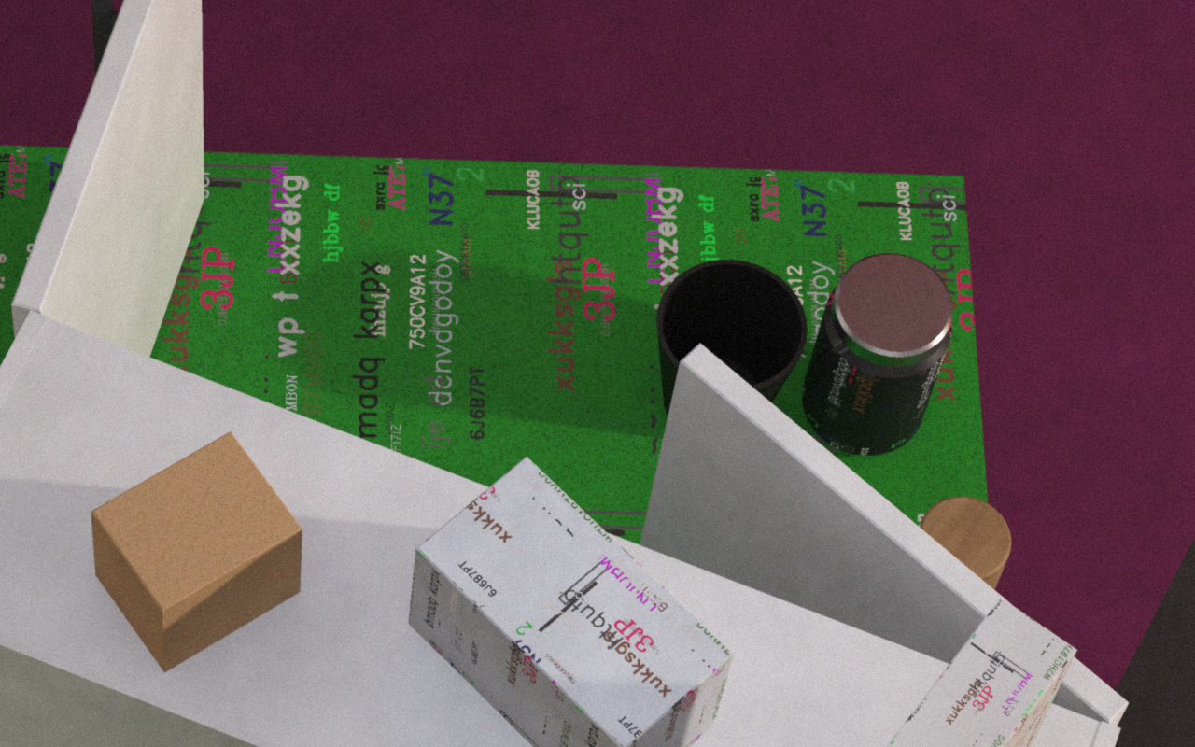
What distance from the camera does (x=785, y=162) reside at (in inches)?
120.31

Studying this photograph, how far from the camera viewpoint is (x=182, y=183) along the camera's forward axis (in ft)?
6.613

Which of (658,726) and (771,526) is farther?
(771,526)

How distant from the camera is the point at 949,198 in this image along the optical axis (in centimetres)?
215.0

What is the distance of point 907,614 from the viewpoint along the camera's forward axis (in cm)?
172.9

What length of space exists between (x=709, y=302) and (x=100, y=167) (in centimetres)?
40.9

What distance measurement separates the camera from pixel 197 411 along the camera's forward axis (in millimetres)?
1691

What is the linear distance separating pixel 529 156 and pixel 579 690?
4.968ft

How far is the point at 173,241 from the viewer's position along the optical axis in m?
2.033

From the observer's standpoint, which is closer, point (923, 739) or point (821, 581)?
point (923, 739)

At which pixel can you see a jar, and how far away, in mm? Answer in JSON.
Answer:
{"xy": [878, 354], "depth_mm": 1965}

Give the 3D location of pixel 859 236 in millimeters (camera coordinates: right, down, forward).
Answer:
(150, -78, 2133)

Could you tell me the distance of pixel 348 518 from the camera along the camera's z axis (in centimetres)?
167.1

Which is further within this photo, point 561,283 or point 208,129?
point 208,129

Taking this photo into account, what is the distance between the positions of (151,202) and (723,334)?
33.6 centimetres

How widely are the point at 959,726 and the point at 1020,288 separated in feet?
5.206

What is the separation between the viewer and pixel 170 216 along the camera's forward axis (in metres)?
2.003

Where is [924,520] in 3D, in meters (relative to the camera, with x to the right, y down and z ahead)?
(0.174, 0.078, 1.981)
